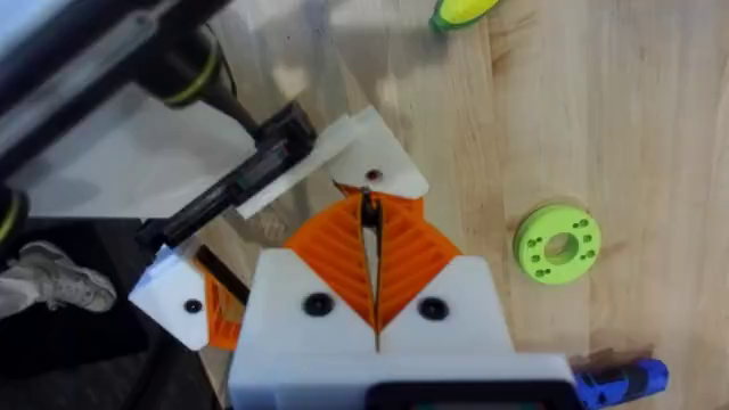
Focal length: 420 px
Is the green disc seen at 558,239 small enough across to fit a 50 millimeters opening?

No

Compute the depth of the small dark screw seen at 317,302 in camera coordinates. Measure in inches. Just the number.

5.5

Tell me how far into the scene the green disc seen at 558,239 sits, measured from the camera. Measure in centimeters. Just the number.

45.3

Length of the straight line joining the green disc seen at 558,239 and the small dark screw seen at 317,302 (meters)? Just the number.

0.385

